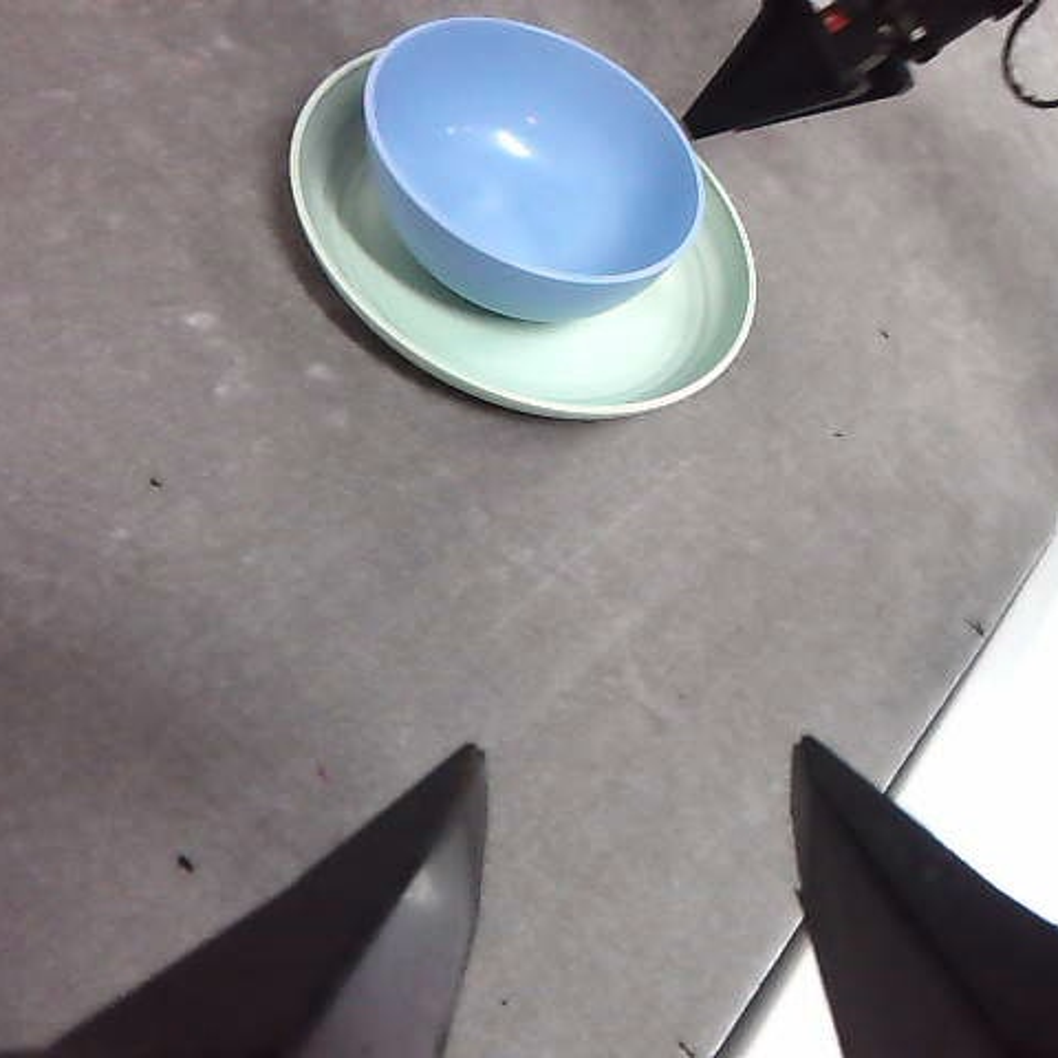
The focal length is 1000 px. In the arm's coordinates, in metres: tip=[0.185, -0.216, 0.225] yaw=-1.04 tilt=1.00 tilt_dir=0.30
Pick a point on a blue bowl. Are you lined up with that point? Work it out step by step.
Blue bowl: at (534, 177)
Going straight down, the gripper lands at: (405, 1025)
Gap right in the image ≈ 0.008 m
Gap up in the image ≈ 0.338 m
Image right, in the arm's axes = (cos(yaw), sin(yaw)) = (cos(-1.04), sin(-1.04)) = (0.506, -0.862)
Image up, in the arm's axes = (-sin(yaw), cos(yaw)) = (0.862, 0.506)
Move = gap right × image right + gap up × image up = 0.008 × (0.506, -0.862) + 0.338 × (0.862, 0.506) = (0.295, 0.164) m
Target = tip + move = (0.185, -0.216) + (0.295, 0.164) = (0.480, -0.052) m
Length of the move = √(0.295² + 0.164²) = 0.338 m
Lined up (within 0.02 m)? 0.338 ≥ 0.02, so no
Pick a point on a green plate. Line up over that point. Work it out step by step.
Green plate: at (633, 358)
Going straight down, the gripper lands at: (405, 1025)
Gap right in the image ≈ 0.061 m
Gap up in the image ≈ 0.260 m
Image right, in the arm's axes = (cos(yaw), sin(yaw)) = (cos(-1.04), sin(-1.04)) = (0.506, -0.862)
Image up, in the arm's axes = (-sin(yaw), cos(yaw)) = (0.862, 0.506)
Move = gap right × image right + gap up × image up = 0.061 × (0.506, -0.862) + 0.260 × (0.862, 0.506) = (0.255, 0.079) m
Target = tip + move = (0.185, -0.216) + (0.255, 0.079) = (0.440, -0.137) m
Length of the move = √(0.255² + 0.079²) = 0.267 m
Lined up already (within 0.02 m)? 0.267 ≥ 0.02, so no
